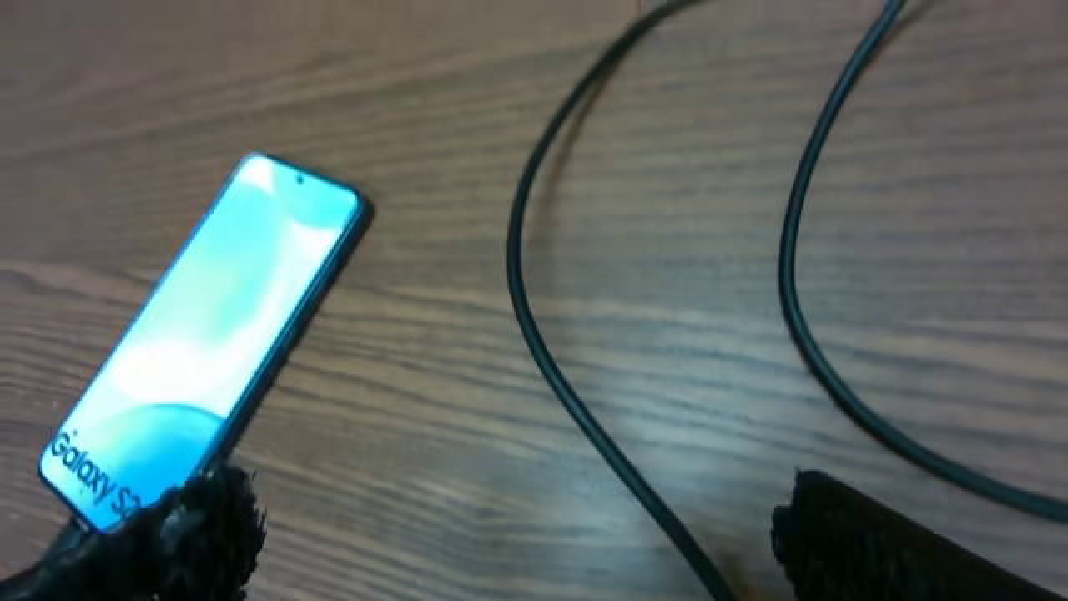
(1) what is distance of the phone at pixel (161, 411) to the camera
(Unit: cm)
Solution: 20.9 centimeters
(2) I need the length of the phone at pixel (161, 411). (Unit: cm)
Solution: 15.8 centimeters
